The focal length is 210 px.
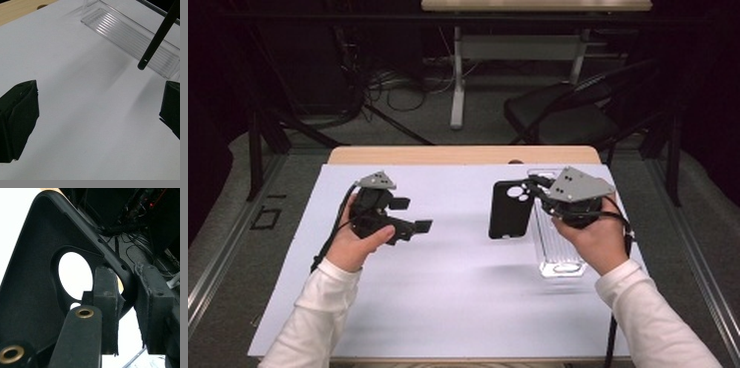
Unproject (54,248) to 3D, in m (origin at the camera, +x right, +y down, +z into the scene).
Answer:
(-0.019, -0.016, 0.115)

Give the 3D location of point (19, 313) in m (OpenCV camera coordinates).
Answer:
(-0.050, 0.025, 0.156)

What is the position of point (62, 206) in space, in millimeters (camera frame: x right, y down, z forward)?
(-13, -34, 102)

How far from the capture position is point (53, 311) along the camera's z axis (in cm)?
13.0

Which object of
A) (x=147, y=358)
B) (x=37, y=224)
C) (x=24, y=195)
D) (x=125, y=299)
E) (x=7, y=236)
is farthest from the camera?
(x=24, y=195)

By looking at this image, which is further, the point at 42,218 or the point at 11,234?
the point at 11,234

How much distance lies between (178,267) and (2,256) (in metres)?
1.85

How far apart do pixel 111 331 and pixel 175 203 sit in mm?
1868

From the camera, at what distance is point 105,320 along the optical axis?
2.98 inches

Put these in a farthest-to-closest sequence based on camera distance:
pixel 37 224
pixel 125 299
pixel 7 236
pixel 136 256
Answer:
1. pixel 136 256
2. pixel 7 236
3. pixel 37 224
4. pixel 125 299

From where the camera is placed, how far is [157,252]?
1.74 meters

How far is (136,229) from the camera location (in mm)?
2047

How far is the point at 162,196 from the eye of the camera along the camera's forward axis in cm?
189.4

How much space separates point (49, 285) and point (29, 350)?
69 millimetres

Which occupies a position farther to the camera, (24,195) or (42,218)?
(24,195)

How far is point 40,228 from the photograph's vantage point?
11.5 centimetres

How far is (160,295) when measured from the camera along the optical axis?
7.5cm

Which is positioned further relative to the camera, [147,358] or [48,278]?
[147,358]

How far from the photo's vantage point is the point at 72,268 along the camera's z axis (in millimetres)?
442

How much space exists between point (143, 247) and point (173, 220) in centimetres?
41.0

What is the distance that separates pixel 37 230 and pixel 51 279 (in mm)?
28

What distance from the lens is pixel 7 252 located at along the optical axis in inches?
15.61

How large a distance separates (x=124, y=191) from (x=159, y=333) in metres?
1.66
